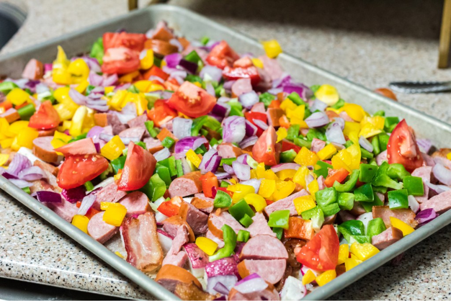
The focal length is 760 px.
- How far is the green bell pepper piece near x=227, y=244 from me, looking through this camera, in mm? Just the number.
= 695
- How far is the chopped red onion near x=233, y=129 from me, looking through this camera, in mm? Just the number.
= 823
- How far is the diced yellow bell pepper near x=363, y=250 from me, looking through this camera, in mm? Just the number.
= 681
